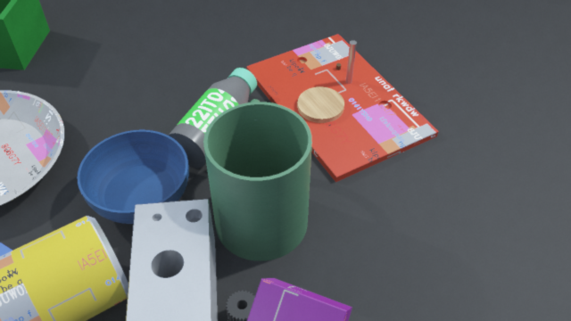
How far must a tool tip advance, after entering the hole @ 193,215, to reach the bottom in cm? 1.2 cm.
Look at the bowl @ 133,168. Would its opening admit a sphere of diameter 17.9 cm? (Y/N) N.
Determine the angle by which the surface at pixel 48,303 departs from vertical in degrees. 37 degrees.
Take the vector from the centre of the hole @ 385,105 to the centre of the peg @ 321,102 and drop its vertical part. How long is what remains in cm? 7.0 cm.
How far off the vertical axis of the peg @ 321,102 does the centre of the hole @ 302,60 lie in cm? 8.1 cm.
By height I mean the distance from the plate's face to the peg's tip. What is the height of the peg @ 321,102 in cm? 0.6 cm.
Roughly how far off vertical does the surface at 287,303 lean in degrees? 57 degrees.
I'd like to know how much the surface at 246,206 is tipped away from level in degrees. 90 degrees.
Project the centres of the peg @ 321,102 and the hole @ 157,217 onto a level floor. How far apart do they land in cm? 23.4 cm.
